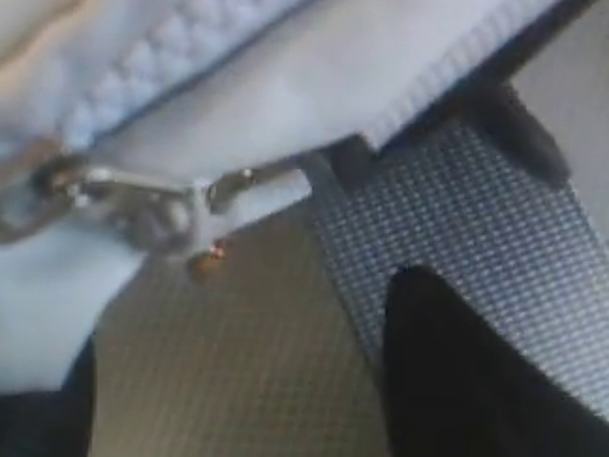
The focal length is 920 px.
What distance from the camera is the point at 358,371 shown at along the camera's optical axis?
131mm

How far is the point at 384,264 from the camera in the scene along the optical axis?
13.2 centimetres

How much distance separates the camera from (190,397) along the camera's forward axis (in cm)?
12.8

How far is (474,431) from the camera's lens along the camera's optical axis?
8.8 cm

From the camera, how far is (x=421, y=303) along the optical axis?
4.26 inches

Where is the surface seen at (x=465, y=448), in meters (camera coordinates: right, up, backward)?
(0.015, -0.020, -0.092)

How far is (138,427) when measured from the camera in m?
0.127

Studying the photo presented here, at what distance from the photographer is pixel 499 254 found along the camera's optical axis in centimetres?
13.4

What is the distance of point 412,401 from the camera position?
4.28 inches

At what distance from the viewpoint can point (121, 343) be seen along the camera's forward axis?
0.419ft
